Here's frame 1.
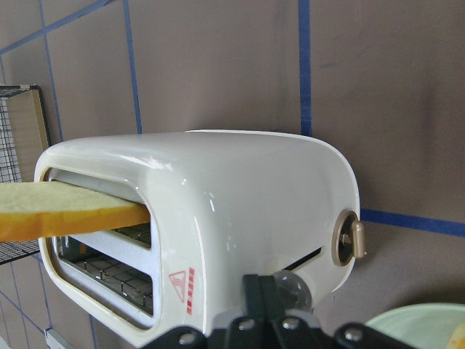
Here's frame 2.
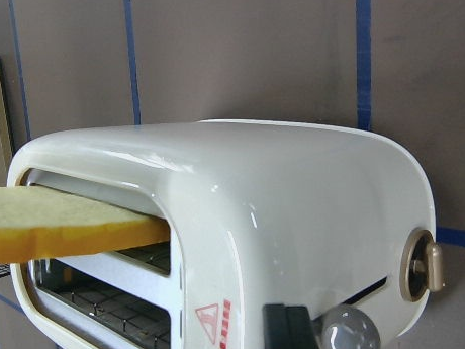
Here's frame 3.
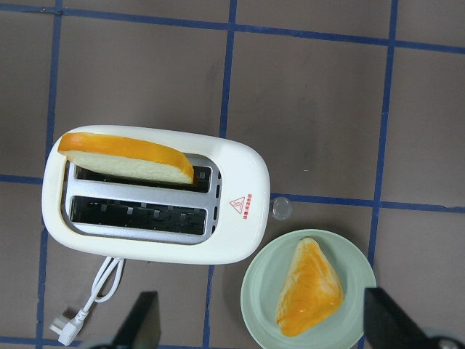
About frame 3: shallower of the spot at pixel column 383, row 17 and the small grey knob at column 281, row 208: the small grey knob at column 281, row 208
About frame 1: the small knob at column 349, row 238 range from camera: 23.3 centimeters
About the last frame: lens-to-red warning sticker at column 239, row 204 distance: 33.3 centimeters
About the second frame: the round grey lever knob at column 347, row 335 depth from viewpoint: 17.0 centimeters
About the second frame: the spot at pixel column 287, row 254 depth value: 17.4 centimeters
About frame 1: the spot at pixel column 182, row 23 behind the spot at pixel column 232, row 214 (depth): 20.1 centimeters
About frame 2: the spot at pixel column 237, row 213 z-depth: 17.2 centimeters
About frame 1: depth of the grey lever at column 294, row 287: 15.5 centimeters
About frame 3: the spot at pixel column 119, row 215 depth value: 36.4 centimeters
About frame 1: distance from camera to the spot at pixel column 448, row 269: 24.1 centimeters
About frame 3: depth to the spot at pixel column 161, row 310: 50.2 centimeters
